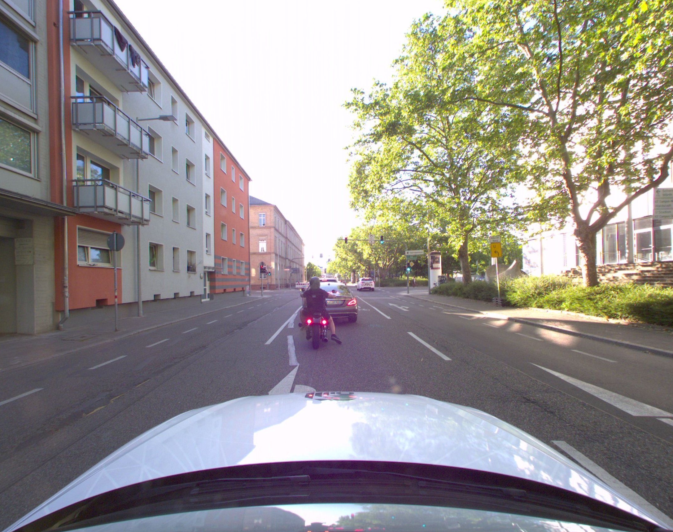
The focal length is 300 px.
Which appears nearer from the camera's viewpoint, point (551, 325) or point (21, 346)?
point (21, 346)

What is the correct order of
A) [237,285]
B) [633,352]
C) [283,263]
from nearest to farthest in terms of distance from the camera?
[633,352] < [237,285] < [283,263]

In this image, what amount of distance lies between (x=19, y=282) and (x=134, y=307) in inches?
178

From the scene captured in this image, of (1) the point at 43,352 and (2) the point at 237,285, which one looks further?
(2) the point at 237,285

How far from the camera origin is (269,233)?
48578mm

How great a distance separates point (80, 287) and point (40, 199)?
9.55ft

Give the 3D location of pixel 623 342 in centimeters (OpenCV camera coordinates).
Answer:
(664, 175, 716)

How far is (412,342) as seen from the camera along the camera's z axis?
709cm

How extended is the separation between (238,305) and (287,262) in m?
41.5

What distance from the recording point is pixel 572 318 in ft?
34.0

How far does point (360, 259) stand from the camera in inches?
2761

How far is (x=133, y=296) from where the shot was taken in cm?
1266

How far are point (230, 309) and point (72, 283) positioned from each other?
8161 mm

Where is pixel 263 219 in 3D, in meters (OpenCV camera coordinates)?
(-12.03, -7.41, 49.06)

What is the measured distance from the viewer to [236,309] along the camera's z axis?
1657 centimetres

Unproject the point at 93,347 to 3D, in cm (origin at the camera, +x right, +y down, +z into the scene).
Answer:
(-628, 207, 746)

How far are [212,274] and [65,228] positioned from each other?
42.1 feet

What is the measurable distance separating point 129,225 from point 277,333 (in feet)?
27.7

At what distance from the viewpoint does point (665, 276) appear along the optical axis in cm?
1492

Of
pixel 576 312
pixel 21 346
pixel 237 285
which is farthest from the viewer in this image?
pixel 237 285

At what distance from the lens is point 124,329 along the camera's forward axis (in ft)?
31.9

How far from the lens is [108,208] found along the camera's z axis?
1000cm

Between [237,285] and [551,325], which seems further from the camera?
[237,285]
